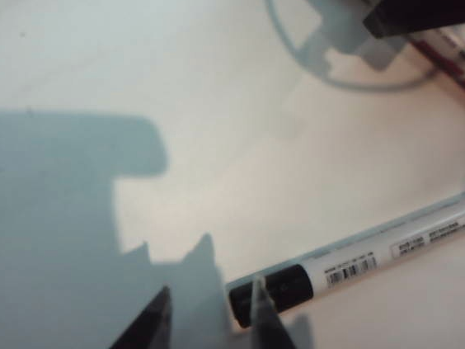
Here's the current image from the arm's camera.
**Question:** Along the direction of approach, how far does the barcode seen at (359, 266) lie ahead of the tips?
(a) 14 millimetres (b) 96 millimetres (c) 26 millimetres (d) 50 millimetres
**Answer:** d

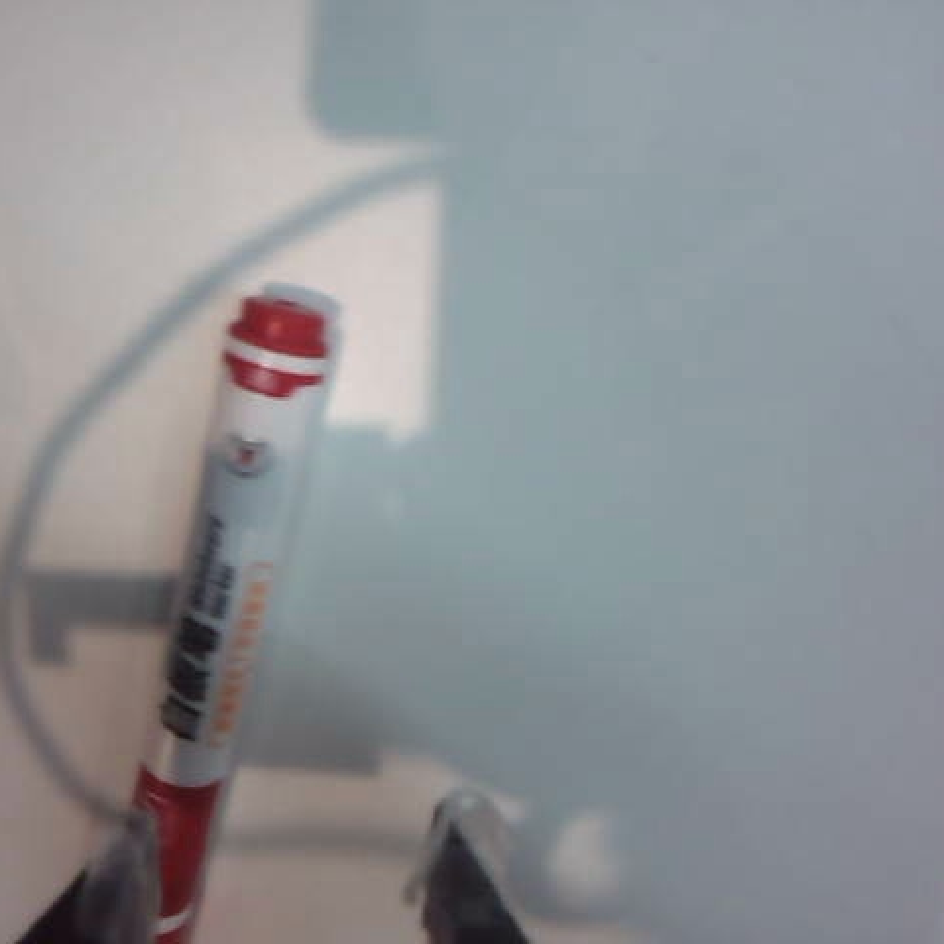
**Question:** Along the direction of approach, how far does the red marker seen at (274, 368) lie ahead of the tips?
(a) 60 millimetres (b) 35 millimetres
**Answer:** a

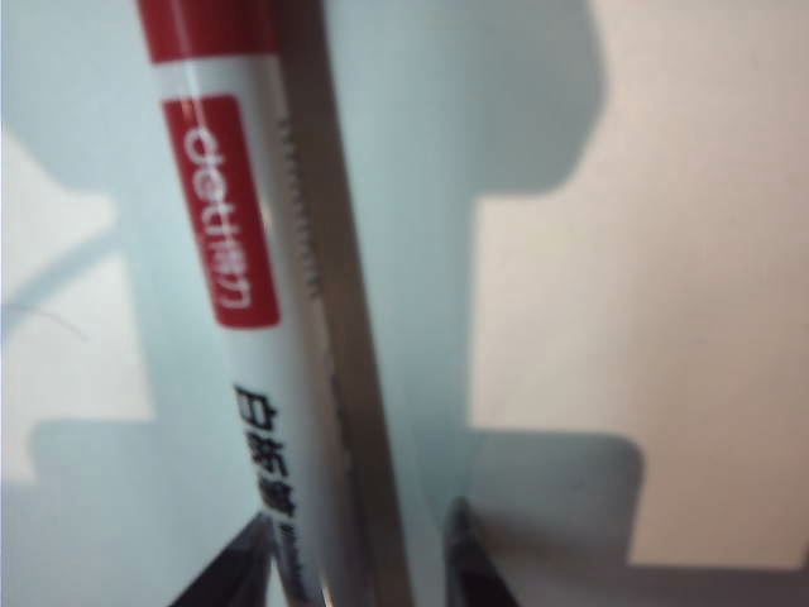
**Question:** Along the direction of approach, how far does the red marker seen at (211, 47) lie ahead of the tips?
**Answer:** 6 millimetres.

